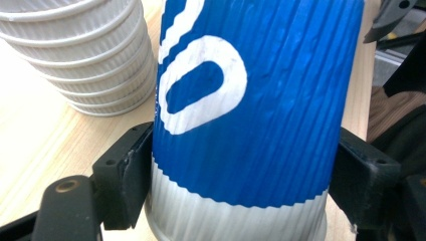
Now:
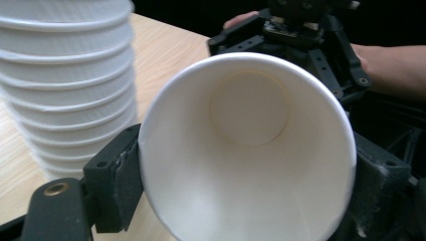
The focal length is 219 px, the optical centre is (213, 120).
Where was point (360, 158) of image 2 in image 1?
on the gripper
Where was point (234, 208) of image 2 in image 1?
hidden
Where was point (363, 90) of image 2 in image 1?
moved
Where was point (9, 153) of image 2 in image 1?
[15, 61]
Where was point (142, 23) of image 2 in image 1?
out of view
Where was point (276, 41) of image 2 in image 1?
out of view
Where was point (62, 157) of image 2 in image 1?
[51, 62]
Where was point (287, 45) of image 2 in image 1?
out of view
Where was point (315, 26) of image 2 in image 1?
out of view
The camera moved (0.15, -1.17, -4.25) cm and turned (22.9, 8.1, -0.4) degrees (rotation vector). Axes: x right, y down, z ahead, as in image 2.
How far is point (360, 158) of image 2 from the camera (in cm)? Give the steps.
Match in image 1: it moves with the camera, so can't triangulate
Depth ≈ 6.8 cm
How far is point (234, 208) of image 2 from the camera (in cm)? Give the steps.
Match in image 1: hidden, so can't triangulate
Depth ≈ 9.4 cm
